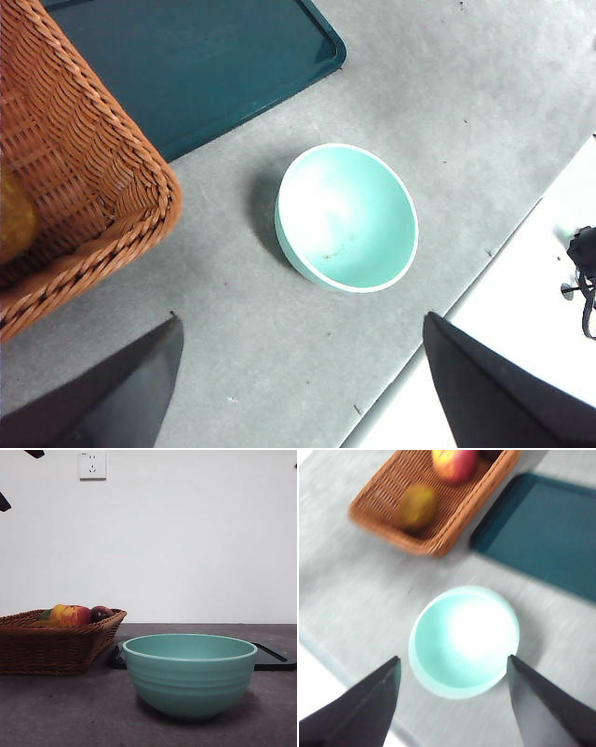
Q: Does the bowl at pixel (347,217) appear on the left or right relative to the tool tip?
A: right
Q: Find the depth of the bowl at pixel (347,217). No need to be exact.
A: 39 cm
